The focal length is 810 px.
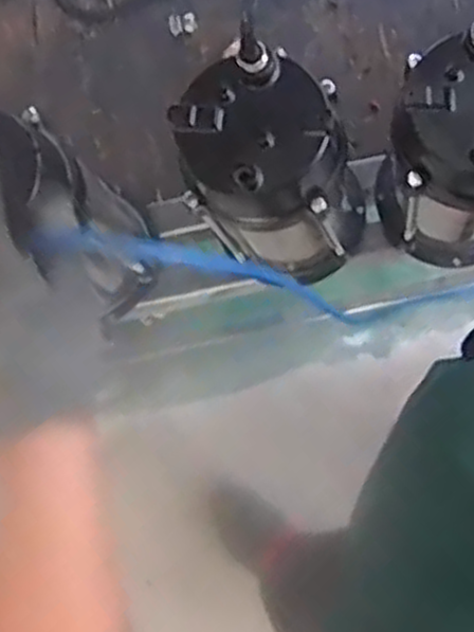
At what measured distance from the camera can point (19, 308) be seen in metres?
0.506

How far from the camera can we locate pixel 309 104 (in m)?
0.552

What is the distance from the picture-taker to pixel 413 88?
0.545m

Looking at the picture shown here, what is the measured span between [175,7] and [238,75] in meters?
0.354

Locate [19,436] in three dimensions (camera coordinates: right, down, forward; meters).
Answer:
(-0.114, 0.060, 0.481)

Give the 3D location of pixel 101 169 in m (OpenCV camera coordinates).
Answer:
(-0.138, -0.152, 0.844)

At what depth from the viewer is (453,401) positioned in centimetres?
48.1

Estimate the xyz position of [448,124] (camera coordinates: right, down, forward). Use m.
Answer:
(0.146, -0.133, 0.541)

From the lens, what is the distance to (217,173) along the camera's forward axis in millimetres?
587

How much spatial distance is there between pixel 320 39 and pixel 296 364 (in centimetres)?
82.2

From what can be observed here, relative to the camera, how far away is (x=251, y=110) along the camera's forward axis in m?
0.559

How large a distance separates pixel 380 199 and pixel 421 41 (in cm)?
18.1

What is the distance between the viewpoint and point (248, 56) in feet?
1.795

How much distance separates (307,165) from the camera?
574 millimetres

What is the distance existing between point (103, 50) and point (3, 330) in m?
0.480

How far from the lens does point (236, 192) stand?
1.948 ft

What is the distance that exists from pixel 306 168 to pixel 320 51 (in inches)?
12.56
